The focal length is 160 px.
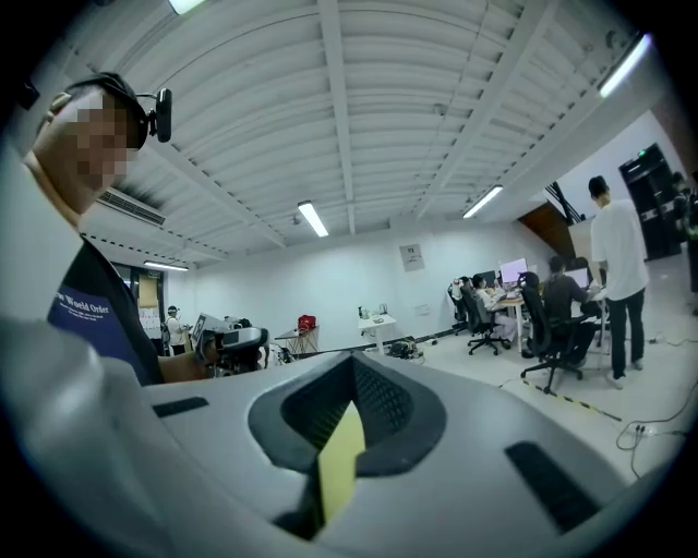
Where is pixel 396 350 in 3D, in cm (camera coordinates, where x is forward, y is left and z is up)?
(276.8, -81.5, -134.0)

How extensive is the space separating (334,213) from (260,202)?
1.43 m

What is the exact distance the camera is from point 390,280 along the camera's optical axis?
12.021 feet

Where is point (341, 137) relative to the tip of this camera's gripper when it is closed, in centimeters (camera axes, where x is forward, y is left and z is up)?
(121.3, 8.3, 139.5)

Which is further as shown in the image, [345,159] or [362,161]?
[362,161]

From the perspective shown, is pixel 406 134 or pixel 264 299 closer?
pixel 406 134

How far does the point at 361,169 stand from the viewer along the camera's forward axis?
2102 mm

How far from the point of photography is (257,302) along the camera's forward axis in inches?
153.38

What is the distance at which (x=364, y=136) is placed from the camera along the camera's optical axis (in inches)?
60.94

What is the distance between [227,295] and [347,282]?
340.9cm

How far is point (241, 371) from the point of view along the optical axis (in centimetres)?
22.1

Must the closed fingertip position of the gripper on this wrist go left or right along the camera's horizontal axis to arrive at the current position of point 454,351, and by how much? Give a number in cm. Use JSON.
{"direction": "right", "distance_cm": 176.7}

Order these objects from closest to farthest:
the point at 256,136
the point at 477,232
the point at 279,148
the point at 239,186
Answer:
1. the point at 256,136
2. the point at 279,148
3. the point at 239,186
4. the point at 477,232

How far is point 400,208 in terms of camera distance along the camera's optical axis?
11.276 ft

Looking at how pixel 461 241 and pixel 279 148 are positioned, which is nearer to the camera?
pixel 279 148

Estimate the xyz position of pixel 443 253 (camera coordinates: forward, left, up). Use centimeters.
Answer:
(359.2, -218.3, 54.0)

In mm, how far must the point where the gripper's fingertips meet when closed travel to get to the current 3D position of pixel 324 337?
3867

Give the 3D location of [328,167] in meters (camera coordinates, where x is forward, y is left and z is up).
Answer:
(1.972, 0.300, 1.466)

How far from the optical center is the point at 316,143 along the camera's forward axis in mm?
1549

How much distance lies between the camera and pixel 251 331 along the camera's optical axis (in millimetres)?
228

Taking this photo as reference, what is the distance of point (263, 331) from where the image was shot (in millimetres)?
233

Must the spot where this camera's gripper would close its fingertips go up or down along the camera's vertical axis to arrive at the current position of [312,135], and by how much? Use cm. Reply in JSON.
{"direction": "up", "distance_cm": 157.0}

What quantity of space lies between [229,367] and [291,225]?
3583 mm

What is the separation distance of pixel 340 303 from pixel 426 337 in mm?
2092

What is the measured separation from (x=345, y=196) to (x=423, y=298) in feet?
8.79

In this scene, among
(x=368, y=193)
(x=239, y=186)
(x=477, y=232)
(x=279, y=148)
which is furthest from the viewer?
(x=477, y=232)

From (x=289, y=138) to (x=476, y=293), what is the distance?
10.262 ft
